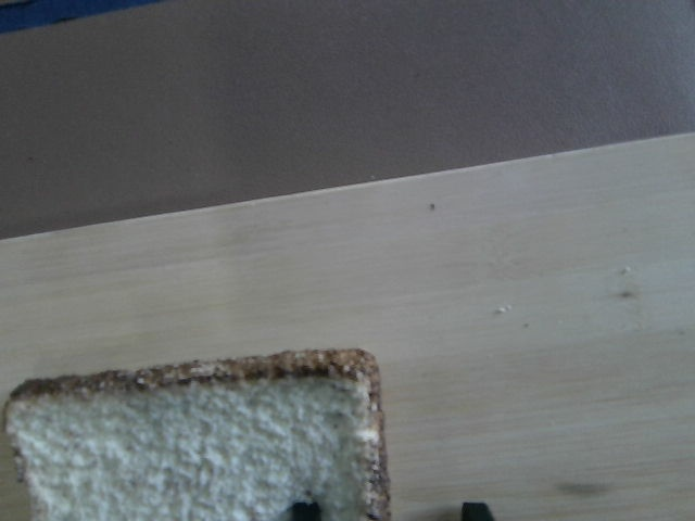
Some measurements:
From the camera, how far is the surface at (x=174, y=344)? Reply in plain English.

Looks like 160 millimeters.

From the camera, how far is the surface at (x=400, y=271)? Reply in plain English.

Looks like 155 millimeters.

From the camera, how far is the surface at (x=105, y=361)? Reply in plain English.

Looks like 162 millimeters.

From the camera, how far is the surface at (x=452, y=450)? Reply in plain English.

Looks like 154 millimeters.

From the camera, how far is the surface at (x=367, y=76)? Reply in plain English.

Looks like 167 millimeters.

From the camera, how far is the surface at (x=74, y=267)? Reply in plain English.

Looks like 163 millimeters.

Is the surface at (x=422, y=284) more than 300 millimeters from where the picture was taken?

no

